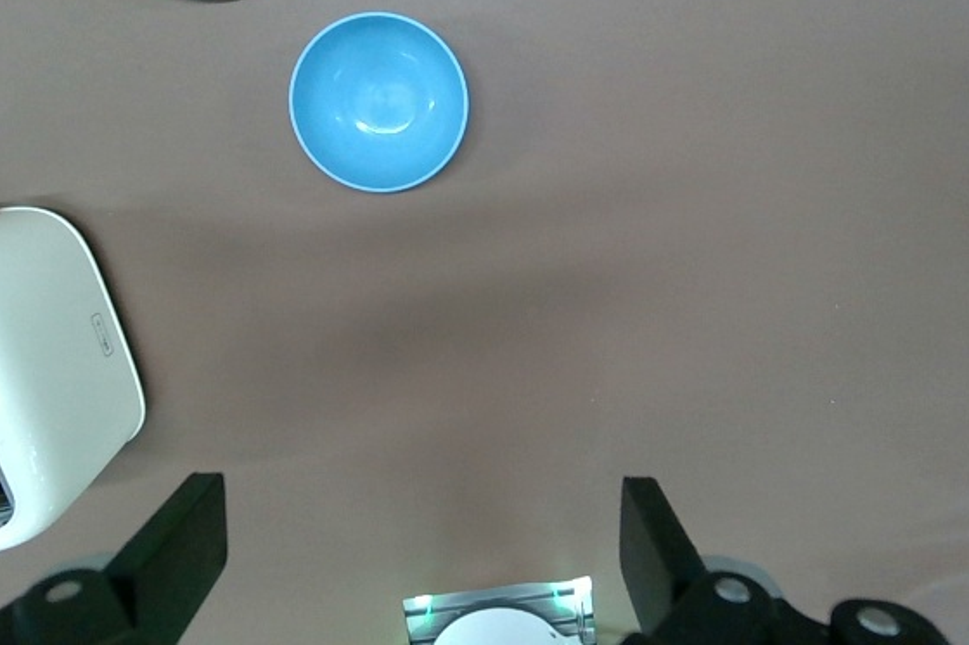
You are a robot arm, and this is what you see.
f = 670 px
To grasp the blue bowl located at column 378, row 83, the jaws have to slide left.
To grasp the toaster located at column 26, row 398, the jaws have to slide left.
The distance between the lens and the toaster located at column 26, row 398 is 0.465 metres.
The remaining forward travel before the fingers are even with the blue bowl located at column 378, row 83 is 0.395 metres.
